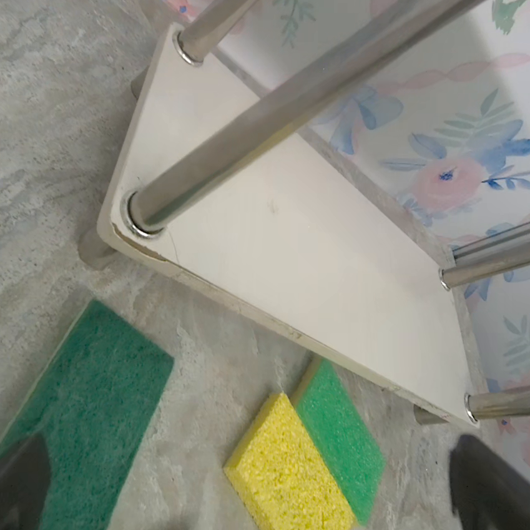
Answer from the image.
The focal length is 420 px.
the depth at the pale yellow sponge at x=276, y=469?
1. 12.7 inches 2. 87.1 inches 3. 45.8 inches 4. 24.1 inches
1. 12.7 inches
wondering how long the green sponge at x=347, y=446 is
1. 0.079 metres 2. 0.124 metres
2. 0.124 metres
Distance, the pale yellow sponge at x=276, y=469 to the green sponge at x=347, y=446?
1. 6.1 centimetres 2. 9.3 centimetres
2. 9.3 centimetres
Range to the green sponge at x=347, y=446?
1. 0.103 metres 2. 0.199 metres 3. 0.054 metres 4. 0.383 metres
4. 0.383 metres
